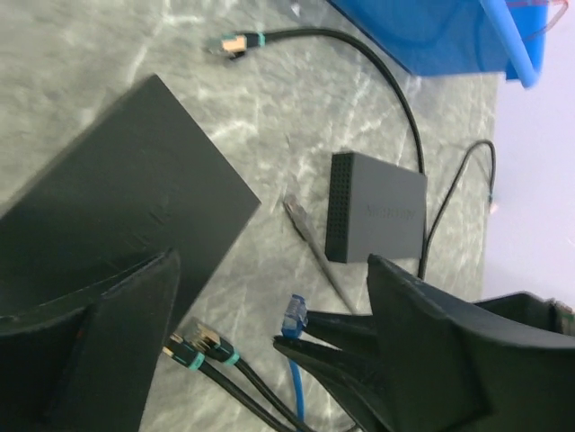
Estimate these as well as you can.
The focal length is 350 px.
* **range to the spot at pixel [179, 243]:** 19.2 cm
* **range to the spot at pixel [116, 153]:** 16.5 cm
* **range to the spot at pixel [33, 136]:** 16.2 cm
